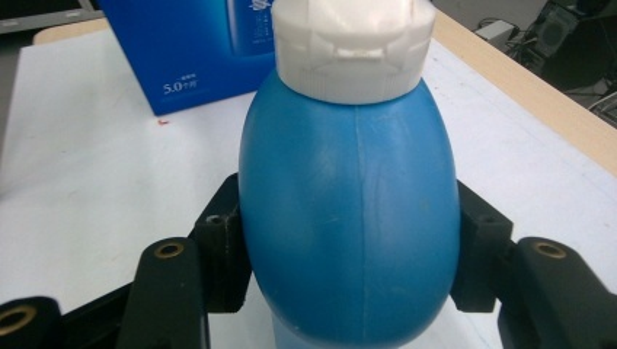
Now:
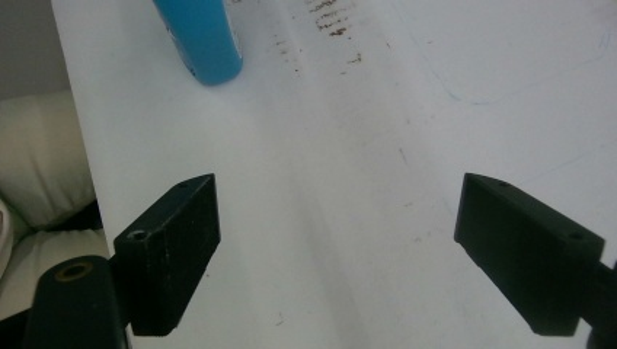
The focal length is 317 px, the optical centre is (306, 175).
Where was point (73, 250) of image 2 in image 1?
out of view
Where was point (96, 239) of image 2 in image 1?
out of view
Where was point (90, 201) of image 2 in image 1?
out of view
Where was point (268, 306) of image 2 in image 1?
out of view
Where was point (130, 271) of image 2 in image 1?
on the gripper
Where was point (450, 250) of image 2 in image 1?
out of view
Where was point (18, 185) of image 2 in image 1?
out of view
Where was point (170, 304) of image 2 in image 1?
on the gripper
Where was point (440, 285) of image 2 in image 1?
out of view
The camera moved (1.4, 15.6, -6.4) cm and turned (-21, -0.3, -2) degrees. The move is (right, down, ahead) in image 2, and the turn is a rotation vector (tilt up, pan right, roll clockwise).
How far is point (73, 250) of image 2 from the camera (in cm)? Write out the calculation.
Same point in image 1: out of view, so can't triangulate
Estimated depth ~ 37.5 cm
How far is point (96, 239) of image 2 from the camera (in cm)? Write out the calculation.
Same point in image 1: out of view, so can't triangulate
Estimated depth ~ 39.5 cm
